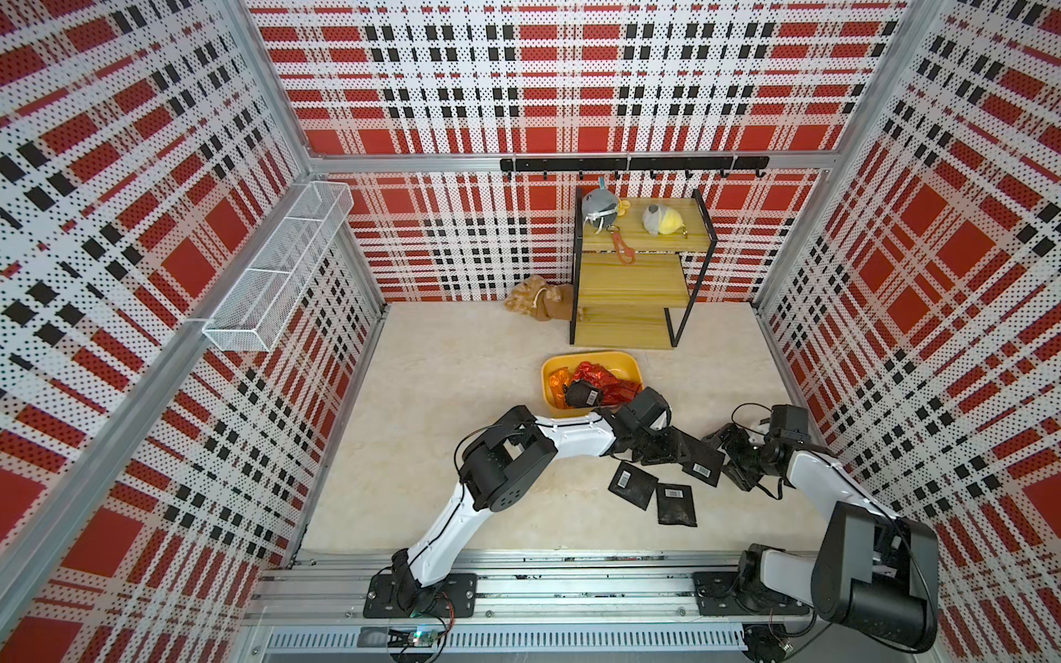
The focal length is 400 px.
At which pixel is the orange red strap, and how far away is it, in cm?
(628, 255), 86.1 cm
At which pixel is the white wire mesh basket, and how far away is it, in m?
(253, 316), 0.697 m
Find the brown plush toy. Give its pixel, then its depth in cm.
(545, 301), 111.1 cm
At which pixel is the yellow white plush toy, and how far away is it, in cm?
(658, 219), 86.6 cm
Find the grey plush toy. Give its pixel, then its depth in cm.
(600, 206), 86.7 cm
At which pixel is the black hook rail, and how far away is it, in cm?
(510, 163), 89.8 cm
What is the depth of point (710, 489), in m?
0.88
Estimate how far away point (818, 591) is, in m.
0.46
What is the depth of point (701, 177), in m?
0.98
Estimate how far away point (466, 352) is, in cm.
113.3
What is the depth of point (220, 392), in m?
0.69
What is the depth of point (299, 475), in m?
0.90
